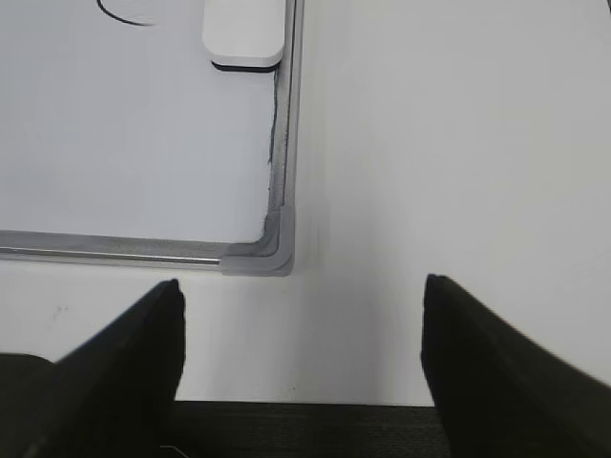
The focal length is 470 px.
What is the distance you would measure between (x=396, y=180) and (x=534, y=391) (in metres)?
0.278

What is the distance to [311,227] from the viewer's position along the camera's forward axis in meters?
0.326

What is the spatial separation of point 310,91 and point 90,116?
16.5cm

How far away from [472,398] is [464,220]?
256 millimetres

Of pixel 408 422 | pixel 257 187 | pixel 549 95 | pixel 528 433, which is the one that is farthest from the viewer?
pixel 549 95

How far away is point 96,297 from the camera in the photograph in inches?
11.80

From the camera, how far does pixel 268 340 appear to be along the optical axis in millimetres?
296

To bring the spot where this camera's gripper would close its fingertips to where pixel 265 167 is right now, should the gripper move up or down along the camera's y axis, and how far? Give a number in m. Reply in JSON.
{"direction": "up", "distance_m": 0.057}

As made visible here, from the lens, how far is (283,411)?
11.10 inches

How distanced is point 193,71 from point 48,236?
6.23 inches

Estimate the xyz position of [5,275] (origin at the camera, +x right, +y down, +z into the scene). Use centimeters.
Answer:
(-19.3, 4.1, 30.2)

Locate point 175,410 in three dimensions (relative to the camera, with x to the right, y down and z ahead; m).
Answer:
(-0.078, 0.118, 0.279)

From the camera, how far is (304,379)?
288mm

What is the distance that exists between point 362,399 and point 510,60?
0.966 feet

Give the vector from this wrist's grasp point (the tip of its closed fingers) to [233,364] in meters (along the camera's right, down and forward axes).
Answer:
(-0.045, 0.069, 0.168)

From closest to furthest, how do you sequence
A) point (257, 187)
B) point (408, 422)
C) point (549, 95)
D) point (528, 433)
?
point (528, 433)
point (408, 422)
point (257, 187)
point (549, 95)

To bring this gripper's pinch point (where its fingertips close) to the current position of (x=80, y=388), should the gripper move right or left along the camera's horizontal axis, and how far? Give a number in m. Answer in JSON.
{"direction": "left", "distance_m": 0.033}

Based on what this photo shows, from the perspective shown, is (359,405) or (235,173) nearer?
(359,405)

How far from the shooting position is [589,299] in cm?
31.8

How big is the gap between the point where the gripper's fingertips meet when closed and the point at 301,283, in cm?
19.1

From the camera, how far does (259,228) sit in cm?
31.5

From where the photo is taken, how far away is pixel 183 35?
375 millimetres

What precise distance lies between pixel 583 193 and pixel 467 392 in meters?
0.309

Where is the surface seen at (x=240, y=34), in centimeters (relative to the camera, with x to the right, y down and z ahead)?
(-5.0, -13.2, 35.1)

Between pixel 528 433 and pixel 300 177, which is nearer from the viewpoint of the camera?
pixel 528 433

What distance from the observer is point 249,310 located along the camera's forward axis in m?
0.303
